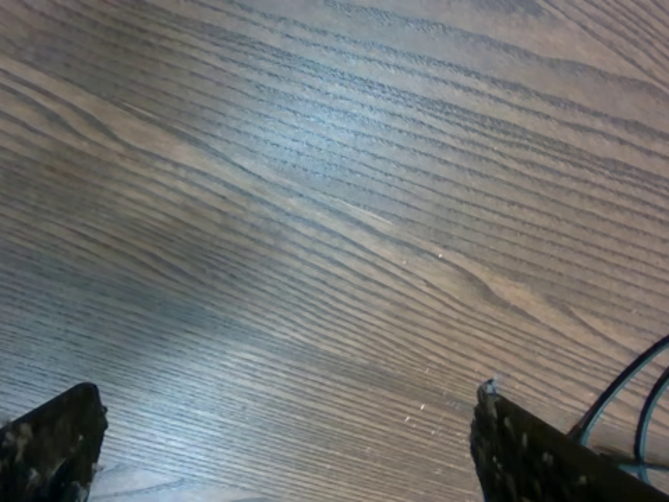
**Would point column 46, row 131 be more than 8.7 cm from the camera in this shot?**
Yes.

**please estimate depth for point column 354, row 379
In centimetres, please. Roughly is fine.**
Around 24 cm.

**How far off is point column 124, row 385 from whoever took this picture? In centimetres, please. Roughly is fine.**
Around 21 cm.

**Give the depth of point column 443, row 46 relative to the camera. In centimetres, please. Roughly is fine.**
Around 21 cm.

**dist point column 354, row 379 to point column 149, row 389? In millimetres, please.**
Around 103 mm.

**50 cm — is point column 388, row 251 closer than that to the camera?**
Yes.

